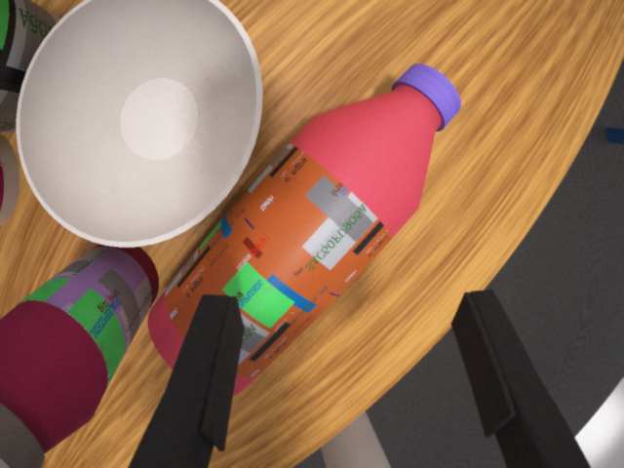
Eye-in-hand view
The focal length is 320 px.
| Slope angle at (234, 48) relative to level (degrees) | 69° |
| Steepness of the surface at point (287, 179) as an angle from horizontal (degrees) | 50° |
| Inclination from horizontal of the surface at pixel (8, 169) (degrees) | 90° |
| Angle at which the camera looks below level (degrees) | 72° |
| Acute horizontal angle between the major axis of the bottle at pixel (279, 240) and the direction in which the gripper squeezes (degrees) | 47° |
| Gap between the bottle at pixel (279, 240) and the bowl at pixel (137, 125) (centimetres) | 0.9 cm |
